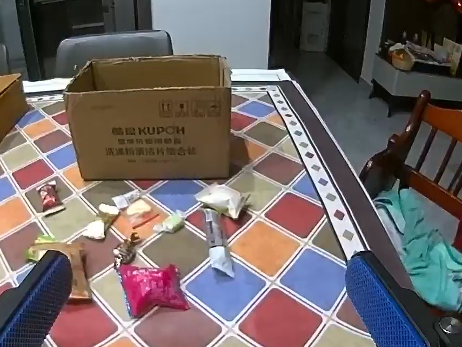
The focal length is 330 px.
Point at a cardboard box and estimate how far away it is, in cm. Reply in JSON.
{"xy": [142, 118], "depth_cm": 44.1}
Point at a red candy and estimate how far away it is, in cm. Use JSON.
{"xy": [145, 287], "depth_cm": 31.1}
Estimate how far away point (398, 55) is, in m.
2.064
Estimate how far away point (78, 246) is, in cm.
37.3
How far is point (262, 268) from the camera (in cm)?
36.6
